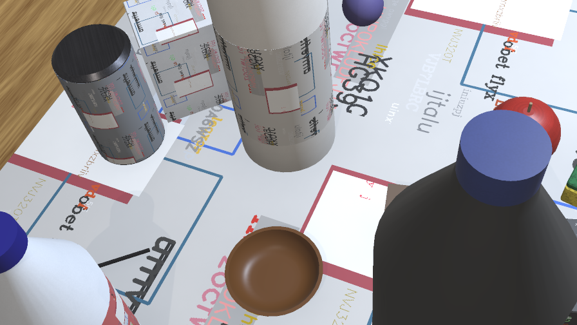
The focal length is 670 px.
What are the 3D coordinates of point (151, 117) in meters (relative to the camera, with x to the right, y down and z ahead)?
(-0.123, -0.040, 0.606)

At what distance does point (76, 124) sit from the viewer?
66.7cm

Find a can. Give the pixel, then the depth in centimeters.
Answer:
[109, 93], 55.0 centimeters

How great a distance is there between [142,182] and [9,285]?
0.27 meters

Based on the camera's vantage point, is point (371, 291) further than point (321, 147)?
No

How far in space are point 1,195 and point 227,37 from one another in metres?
0.29

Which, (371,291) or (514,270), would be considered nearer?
(514,270)

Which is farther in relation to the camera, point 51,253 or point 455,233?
point 51,253

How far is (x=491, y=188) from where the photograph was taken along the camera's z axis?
226 mm

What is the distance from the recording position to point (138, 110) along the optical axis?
58.5 cm

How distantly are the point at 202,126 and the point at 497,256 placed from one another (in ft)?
1.44

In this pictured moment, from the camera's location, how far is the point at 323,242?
56.5cm

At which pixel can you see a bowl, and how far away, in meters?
(274,271), 0.549 meters

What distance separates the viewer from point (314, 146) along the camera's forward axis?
59.1cm

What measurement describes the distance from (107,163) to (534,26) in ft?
1.46

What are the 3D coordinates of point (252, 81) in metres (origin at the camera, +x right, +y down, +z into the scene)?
(-0.028, -0.062, 0.515)

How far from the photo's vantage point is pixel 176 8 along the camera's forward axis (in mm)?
597

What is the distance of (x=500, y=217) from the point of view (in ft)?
0.78

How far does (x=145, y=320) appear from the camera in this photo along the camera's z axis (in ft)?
1.77
